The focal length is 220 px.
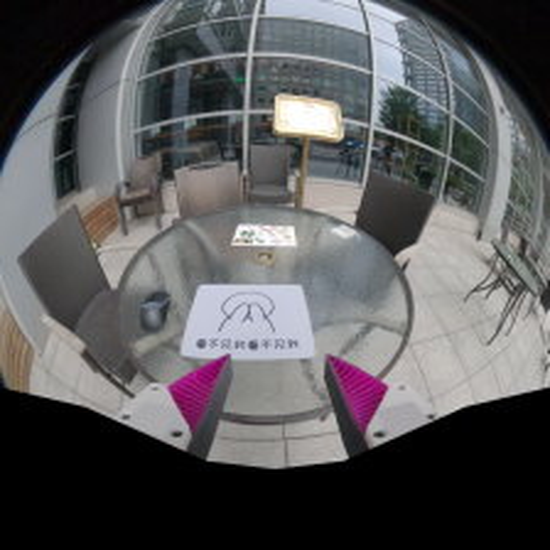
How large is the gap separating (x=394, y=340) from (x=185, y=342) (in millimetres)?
451

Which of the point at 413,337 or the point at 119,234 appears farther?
the point at 119,234

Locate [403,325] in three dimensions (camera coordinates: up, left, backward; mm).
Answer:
(-124, -313, -446)

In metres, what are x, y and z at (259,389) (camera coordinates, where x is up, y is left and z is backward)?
(-0.200, 0.029, -0.336)

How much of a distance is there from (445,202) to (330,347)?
4.816m

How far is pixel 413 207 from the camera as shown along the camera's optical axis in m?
1.085

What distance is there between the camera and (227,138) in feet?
8.456

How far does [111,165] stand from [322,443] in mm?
3844

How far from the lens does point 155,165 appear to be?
8.013 feet

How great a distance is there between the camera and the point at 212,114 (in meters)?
2.233

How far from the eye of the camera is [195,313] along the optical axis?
461 millimetres

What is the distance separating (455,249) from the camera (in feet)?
8.207

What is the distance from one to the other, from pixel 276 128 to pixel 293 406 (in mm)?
1290

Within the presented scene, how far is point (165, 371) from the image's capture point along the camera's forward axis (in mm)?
338

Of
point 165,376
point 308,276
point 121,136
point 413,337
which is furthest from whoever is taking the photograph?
point 121,136

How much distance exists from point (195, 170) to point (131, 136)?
225.6 cm

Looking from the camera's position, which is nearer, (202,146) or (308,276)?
(308,276)

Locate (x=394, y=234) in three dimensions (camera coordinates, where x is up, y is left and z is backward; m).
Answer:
(0.254, -0.757, -1.208)

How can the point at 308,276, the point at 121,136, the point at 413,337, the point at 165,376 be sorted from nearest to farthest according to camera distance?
the point at 165,376 < the point at 308,276 < the point at 413,337 < the point at 121,136

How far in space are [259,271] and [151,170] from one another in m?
2.971

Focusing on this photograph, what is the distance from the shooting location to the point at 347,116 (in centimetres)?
234.2

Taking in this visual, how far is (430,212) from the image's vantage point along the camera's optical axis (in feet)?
3.308

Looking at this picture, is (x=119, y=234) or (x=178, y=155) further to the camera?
(x=178, y=155)
